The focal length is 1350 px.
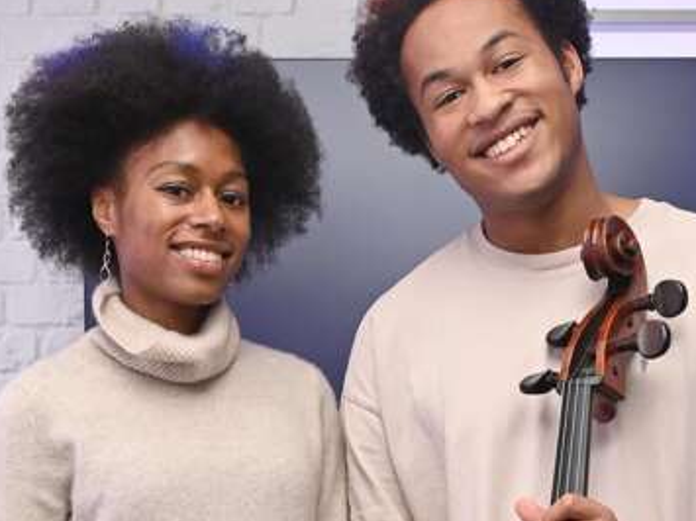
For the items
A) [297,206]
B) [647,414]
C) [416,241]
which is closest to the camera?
[647,414]

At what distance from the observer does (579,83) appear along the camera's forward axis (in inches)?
60.1

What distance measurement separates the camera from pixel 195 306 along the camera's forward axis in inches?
57.5

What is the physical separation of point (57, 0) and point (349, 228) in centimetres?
103

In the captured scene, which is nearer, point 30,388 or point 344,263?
point 30,388

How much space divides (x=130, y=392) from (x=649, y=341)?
1.77ft

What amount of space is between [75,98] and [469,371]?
0.52 m

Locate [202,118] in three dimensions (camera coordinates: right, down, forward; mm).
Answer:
(-156, -154, 1496)

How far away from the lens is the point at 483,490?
4.42 feet

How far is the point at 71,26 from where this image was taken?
3266 millimetres

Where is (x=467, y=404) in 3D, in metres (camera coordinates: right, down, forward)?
(0.12, 0.15, 1.38)

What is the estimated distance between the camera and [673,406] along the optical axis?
1326 millimetres

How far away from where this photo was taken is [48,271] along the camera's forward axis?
3.23 m

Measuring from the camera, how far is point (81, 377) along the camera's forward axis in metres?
1.41

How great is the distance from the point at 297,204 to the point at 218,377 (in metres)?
0.30

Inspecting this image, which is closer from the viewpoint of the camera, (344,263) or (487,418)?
(487,418)

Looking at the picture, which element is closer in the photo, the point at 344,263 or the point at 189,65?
the point at 189,65

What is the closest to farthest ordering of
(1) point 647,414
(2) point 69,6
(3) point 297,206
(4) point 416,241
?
(1) point 647,414
(3) point 297,206
(4) point 416,241
(2) point 69,6

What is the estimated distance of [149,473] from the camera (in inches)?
52.8

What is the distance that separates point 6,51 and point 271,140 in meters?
1.87

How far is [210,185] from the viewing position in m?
1.45

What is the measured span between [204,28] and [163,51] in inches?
3.1

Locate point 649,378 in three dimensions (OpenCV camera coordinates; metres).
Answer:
(0.30, 0.12, 1.34)
